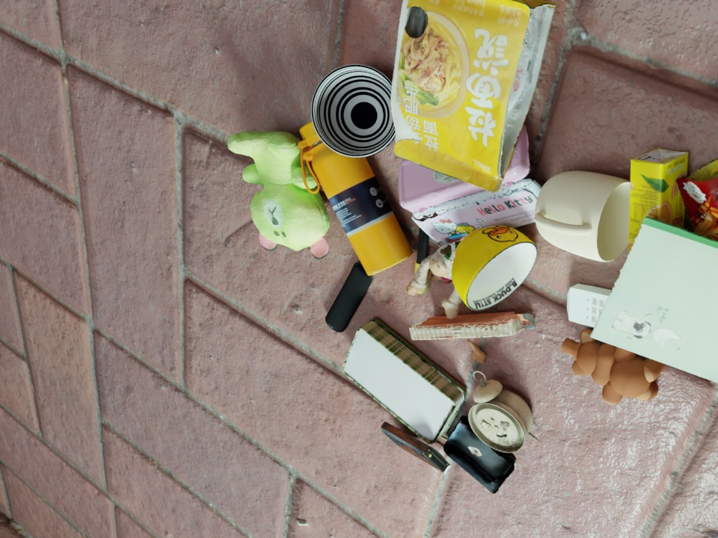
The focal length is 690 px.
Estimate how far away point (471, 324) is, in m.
0.957
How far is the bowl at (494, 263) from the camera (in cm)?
89.4
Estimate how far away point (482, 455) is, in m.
1.082
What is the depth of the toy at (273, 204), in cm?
105.5
